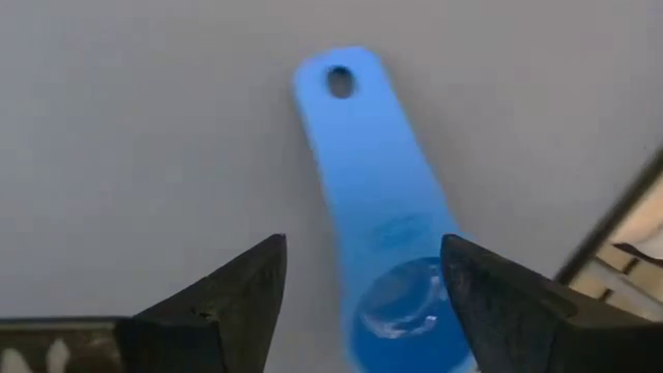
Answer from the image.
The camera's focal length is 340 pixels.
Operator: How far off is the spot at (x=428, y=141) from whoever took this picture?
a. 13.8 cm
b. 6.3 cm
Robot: a
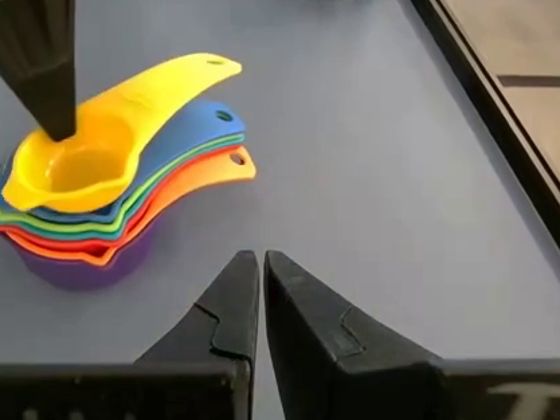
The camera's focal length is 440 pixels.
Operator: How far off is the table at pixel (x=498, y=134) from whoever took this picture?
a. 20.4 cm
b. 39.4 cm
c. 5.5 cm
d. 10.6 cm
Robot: b
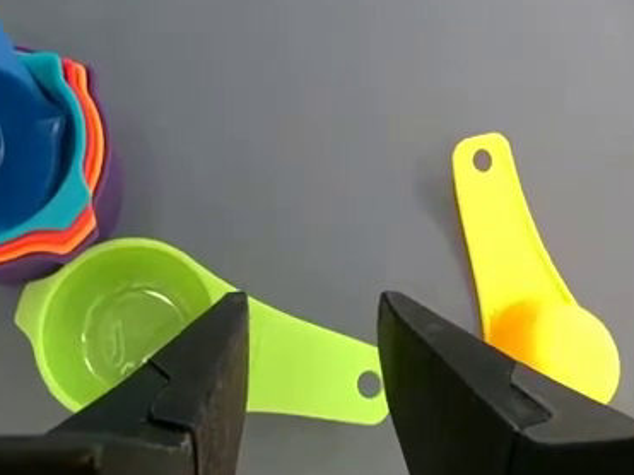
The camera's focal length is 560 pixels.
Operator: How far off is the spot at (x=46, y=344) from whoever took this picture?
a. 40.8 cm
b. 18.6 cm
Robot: b
